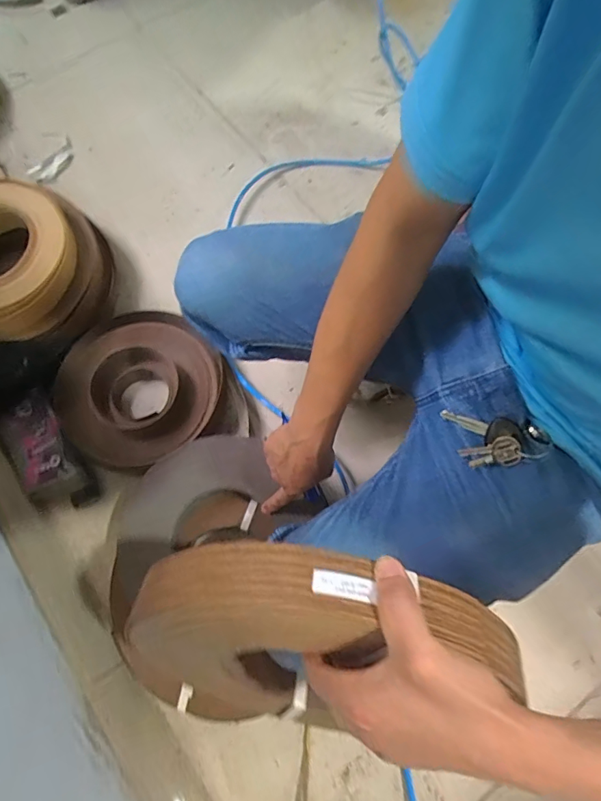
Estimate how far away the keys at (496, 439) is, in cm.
44.5
